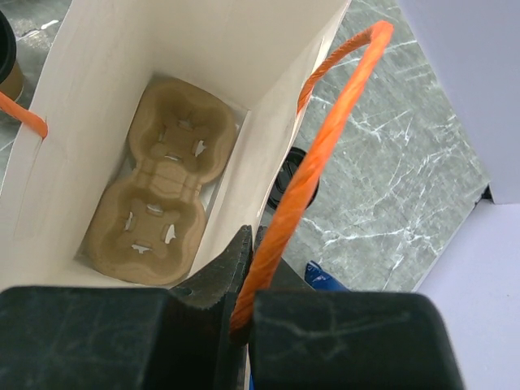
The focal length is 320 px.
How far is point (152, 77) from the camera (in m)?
0.295
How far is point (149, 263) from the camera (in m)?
0.292
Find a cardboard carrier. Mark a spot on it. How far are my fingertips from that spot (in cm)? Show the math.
Where the fingertips would meet: pixel (254, 233), depth ≈ 14.9 cm
Cardboard carrier: pixel (166, 179), depth ≈ 30.2 cm
Ahead = object depth - fingertip depth = 30.2 - 14.9 = 15.3 cm
Right of the fingertips ≈ -8.8 cm
Down from the fingertips ≈ -3.1 cm
Distance = √(ahead² + right² + down²) = √(15.3² + (-8.8)² + (-3.1)²) = 17.9 cm
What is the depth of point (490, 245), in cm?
58.5
